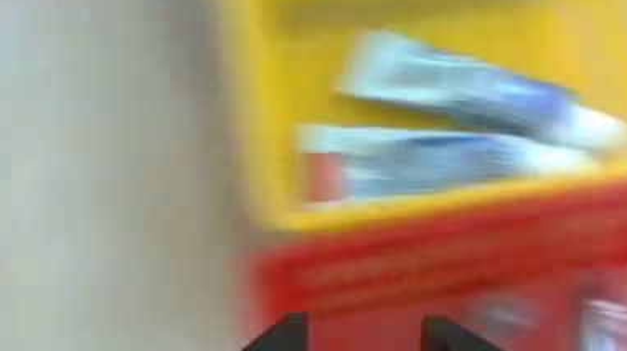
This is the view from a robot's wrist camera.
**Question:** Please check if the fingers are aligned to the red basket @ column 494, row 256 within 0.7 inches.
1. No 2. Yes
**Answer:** 1

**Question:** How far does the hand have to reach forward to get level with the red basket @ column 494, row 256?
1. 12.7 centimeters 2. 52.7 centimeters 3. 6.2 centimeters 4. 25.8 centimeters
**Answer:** 3

